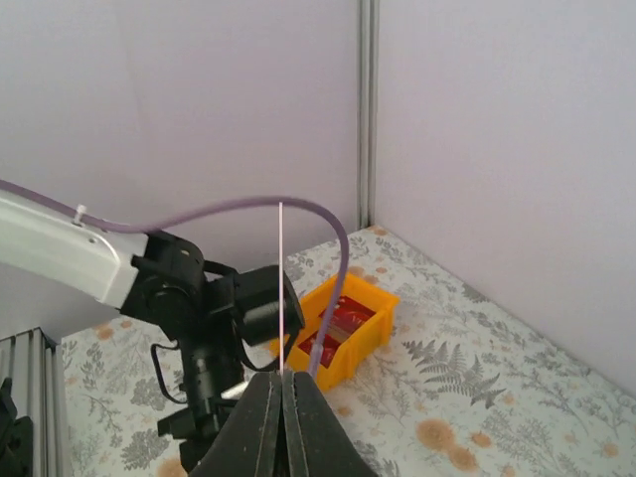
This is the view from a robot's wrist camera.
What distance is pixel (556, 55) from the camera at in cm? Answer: 55.8
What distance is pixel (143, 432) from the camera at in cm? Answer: 57.2
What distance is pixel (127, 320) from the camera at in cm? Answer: 76.4
